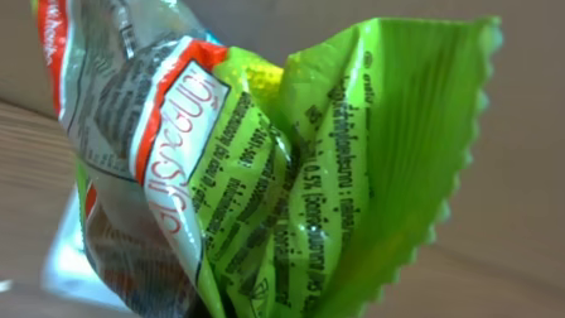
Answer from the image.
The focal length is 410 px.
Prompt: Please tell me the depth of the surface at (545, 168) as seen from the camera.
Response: 39.4 centimeters or so.

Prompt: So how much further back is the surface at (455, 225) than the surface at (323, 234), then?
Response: Roughly 43.1 centimeters.

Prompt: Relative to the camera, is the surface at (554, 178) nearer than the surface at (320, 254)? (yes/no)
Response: No

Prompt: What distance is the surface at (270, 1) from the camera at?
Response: 27.9 centimeters.

